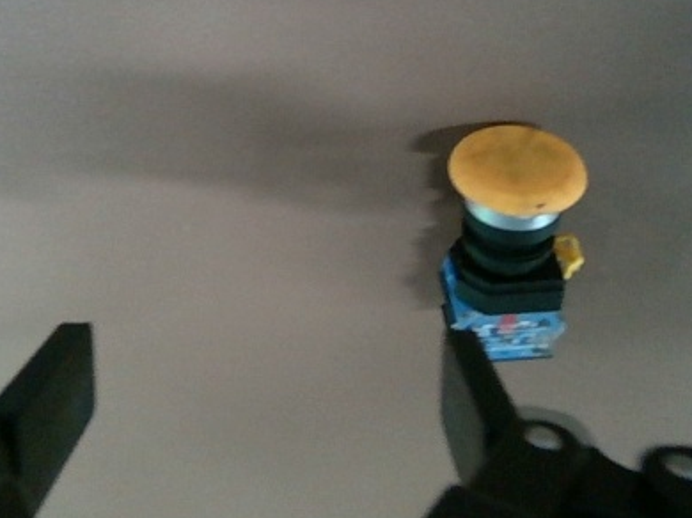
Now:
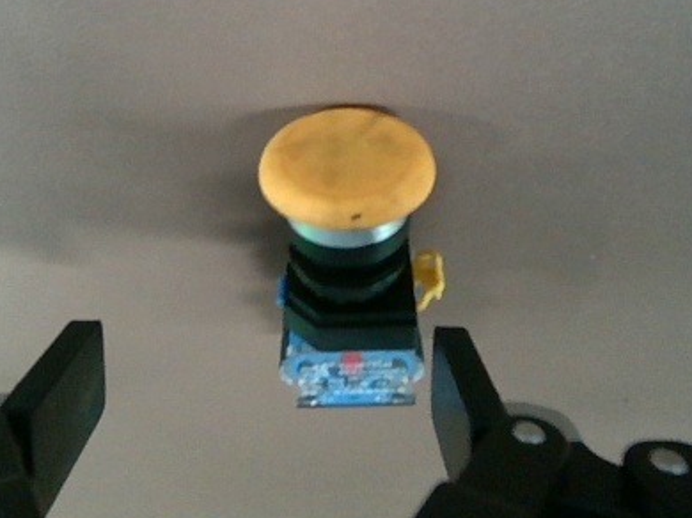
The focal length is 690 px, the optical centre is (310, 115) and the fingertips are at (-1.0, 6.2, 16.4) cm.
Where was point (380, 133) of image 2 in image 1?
[539, 143]
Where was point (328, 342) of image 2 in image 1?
[493, 306]
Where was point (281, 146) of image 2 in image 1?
[467, 154]
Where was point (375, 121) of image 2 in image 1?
[532, 134]
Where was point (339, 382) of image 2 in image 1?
[496, 340]
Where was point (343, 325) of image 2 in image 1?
[506, 292]
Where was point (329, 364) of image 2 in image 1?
[491, 325]
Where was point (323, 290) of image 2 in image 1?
[494, 264]
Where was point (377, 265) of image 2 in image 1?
[537, 245]
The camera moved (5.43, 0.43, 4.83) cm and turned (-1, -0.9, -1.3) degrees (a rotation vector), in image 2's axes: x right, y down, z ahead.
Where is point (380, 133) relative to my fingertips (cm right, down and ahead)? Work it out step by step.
In image 1: (539, 143)
Lens distortion: small
With the camera's turn undone = (539, 143) rotated by (1, 0.9, 1.3) degrees = (550, 136)
Disparity in x = 550 − 380 = 170 px
Pixels from centre = 550 − 310 = 240 px
Depth = (focal length × move right − pixels from centre × move ahead) / disparity = (690 × 5.43 − 240 × 4.83) / 170 = (3746.7 − 1159.2) / 170 = 2587.5 / 170 = 15.2 cm
Right of the camera = (x − centre x) × depth / focal length = (380 − 310) × 15.2 / 690 = 1.5 cm
Down from the camera = (y − centre y) × depth / focal length = (133 − 115) × 15.2 / 690 = 0.4 cm
From the fingertips = (right, down, depth) − fingertips = (1.5, 0.4, 15.2) − (-1.0, 6.2, 16.4) = (2.5, -5.8, -1.2) cm
Between the fingers? no
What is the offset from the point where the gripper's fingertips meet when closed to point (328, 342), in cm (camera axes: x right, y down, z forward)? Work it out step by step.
In image 1: (493, 306)
Lens distortion: small
With the camera's turn undone = (493, 306) rotated by (1, 0.9, 1.3) degrees = (500, 298)
Disparity in x = 500 − 328 = 172 px
Pixels from centre = 500 − 310 = 190 px
Depth = (focal length × move right − pixels from centre × move ahead) / disparity = (690 × 5.43 − 190 × 4.83) / 172 = (3746.7 − 917.7) / 172 = 2829 / 172 = 16.4 cm
Right of the camera = (x − centre x) × depth / focal length = (328 − 310) × 16.4 / 690 = 0.4 cm
Down from the camera = (y − centre y) × depth / focal length = (342 − 115) × 16.4 / 690 = 5.4 cm
From the fingertips = (right, down, depth) − fingertips = (0.4, 5.4, 16.4) − (-1.0, 6.2, 16.4) = (1.4, -0.8, 0.0) cm
Between the fingers? yes
